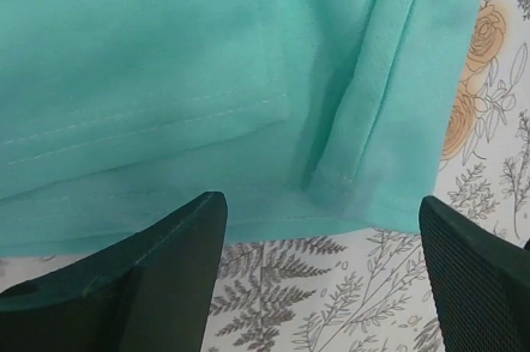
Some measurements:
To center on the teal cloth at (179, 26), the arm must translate left.
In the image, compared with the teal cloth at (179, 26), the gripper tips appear lower.
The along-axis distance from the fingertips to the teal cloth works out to 4.0cm.
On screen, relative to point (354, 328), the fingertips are higher.
